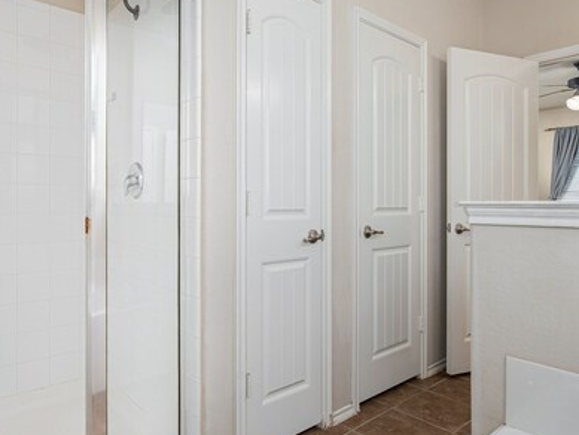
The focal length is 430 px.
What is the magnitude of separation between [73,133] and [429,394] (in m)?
2.47

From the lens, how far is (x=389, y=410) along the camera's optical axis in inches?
90.4

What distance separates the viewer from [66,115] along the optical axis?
7.35ft

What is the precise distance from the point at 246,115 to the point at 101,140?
1.85 ft

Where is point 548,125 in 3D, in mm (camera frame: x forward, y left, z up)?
(6160, -3648, 1308)

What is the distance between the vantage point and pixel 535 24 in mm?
2969

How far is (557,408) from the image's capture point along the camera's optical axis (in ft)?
3.53

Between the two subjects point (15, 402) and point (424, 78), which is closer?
point (15, 402)

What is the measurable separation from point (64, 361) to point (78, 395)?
0.19 metres

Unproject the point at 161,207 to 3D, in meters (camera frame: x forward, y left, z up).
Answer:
(1.70, 0.52, 0.04)

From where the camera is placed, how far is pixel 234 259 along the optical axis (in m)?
1.72

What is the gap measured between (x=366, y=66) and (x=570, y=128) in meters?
5.03

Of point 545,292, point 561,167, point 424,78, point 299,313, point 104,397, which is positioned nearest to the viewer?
point 545,292

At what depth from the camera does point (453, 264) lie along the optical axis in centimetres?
275

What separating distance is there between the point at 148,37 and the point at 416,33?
1692 millimetres

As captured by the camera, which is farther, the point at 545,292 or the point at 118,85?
the point at 118,85

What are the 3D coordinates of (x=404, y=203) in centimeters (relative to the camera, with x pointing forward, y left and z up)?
(255, -67, 9)

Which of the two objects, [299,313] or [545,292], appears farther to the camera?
[299,313]

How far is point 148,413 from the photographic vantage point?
65.8 inches

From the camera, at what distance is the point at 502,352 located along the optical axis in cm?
119

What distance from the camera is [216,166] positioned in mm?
1650

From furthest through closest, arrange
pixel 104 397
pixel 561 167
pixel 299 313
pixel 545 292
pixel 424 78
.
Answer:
pixel 561 167 → pixel 424 78 → pixel 299 313 → pixel 104 397 → pixel 545 292

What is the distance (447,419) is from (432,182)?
4.46 ft
